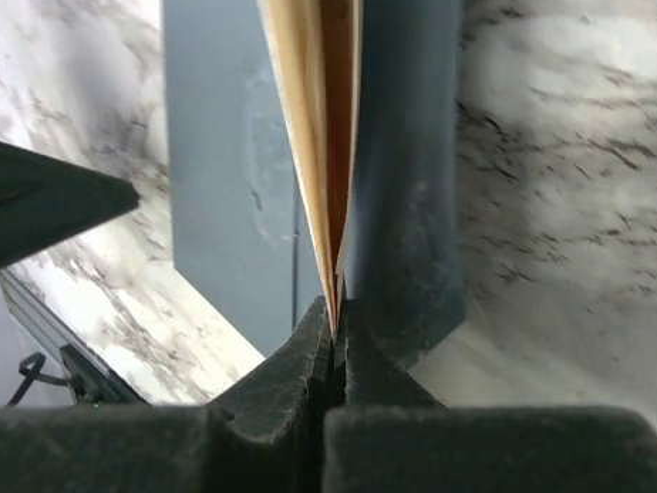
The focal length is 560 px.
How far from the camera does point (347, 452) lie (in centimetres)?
3.3

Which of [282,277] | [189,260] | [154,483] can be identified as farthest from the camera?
[189,260]

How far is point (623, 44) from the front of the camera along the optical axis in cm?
10.2

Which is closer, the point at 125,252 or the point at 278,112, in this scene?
the point at 278,112

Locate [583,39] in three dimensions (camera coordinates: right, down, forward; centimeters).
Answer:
(5.1, -4.2, 10.7)

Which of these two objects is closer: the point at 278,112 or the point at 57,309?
the point at 278,112

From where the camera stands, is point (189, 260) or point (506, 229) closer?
point (506, 229)

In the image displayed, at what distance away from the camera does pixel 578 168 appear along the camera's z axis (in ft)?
0.385

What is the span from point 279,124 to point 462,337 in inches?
3.55

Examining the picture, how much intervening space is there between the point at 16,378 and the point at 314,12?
2.488 ft

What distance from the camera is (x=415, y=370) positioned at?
0.596 feet

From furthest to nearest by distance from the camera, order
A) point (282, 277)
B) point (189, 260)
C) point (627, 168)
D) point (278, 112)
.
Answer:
point (189, 260), point (282, 277), point (278, 112), point (627, 168)

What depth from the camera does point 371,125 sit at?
0.439 feet

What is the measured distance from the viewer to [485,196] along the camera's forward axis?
0.138m

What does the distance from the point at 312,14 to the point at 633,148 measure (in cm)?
6.9

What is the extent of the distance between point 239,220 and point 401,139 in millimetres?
113

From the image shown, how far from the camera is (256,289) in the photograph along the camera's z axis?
23.9cm

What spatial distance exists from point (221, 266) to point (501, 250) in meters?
0.147

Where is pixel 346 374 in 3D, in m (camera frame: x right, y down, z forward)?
(0.003, 0.021, 0.094)

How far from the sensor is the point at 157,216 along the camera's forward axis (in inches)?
11.25

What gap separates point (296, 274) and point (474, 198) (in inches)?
3.53

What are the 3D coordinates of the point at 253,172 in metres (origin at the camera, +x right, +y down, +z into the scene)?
(-0.027, -0.027, 0.208)

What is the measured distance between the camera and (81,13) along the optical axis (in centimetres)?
26.5
